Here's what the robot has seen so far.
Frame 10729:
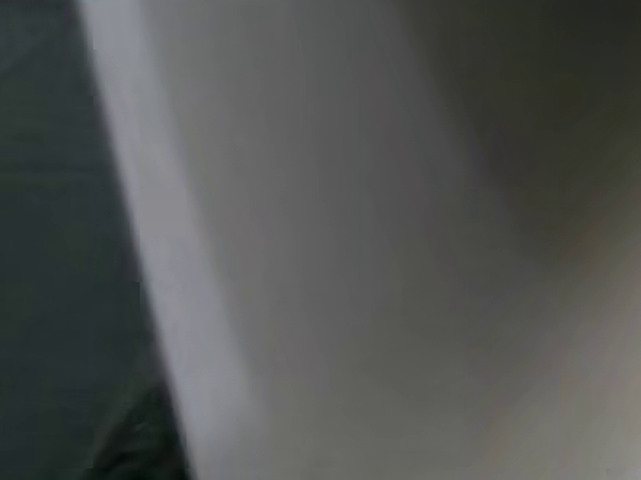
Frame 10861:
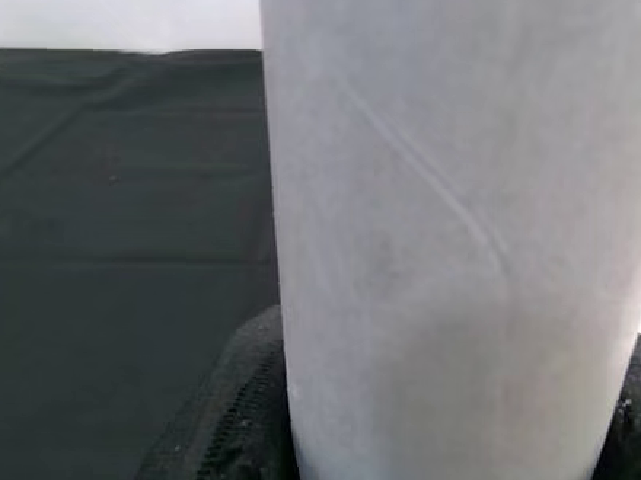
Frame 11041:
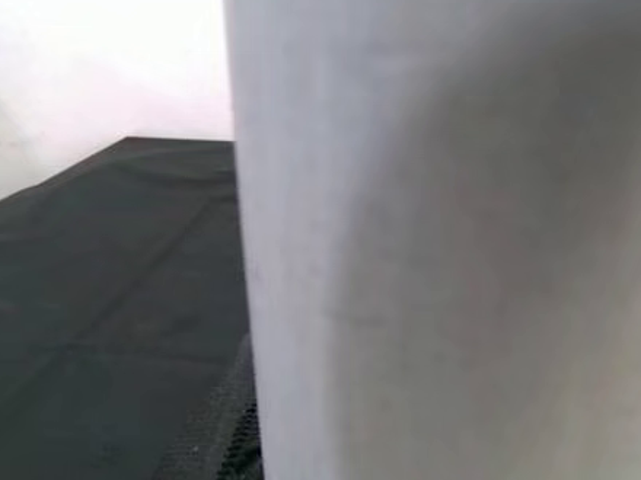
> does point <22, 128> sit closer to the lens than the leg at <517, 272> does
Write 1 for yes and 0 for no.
0
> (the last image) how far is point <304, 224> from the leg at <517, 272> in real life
~2.0 centimetres.
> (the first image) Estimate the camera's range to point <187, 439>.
~7.0 centimetres.
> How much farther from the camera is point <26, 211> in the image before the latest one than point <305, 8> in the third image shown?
39.5 centimetres.
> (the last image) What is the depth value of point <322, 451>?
~6.1 centimetres.
